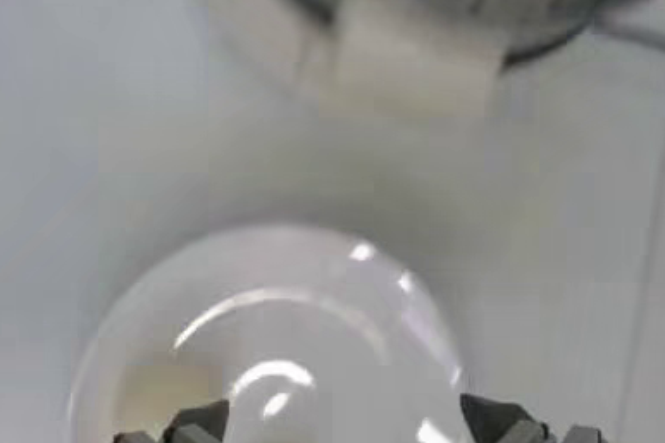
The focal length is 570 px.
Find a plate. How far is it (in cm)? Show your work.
Position in the image: (278, 321)
Endpoints: (69, 434), (440, 314)
Apparent size = sqrt((440 - 69)^2 + (434 - 314)^2) = 390 px
Real size ≈ 29.3 cm
Depth = focal length * real size / apparent size = 570 * 29.3 / 390 = 42.8 cm
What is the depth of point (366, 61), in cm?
26.4
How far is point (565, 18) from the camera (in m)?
0.266
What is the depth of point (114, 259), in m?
0.426
